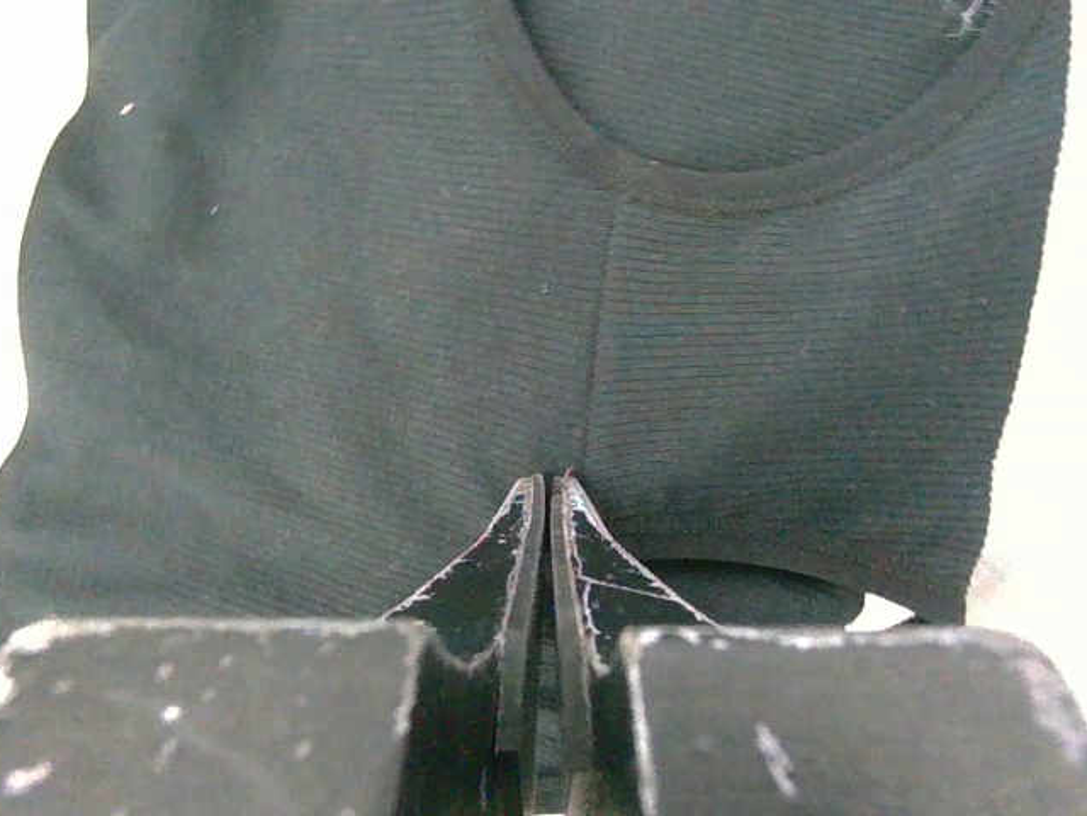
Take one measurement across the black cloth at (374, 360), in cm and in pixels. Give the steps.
Real size ≈ 20.6 cm
Edges: (26, 360), (1018, 360)
Apparent size = 1018 - 26 = 992 px
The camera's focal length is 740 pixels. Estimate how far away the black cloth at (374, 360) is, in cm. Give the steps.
Distance = focal length * real size / apparent size = 740 * 20.6 / 992 = 15.4 cm
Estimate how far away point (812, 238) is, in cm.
14.0
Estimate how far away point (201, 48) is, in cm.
15.6
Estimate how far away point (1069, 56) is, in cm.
13.0
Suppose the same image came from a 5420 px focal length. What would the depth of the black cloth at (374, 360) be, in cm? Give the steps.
Distance = focal length * real size / apparent size = 5420 * 20.6 / 992 = 112.6 cm
